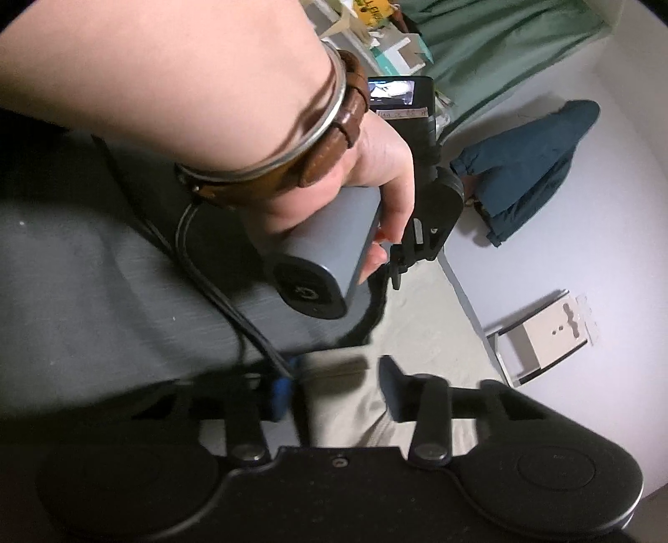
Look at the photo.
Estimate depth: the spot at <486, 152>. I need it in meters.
Approx. 1.08 m
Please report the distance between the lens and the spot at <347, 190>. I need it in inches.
Approx. 5 in
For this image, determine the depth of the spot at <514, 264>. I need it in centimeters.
Approx. 156 cm
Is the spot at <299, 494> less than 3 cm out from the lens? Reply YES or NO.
NO
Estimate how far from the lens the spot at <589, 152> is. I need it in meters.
Approx. 1.20 m
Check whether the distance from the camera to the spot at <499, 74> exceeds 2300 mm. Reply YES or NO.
NO
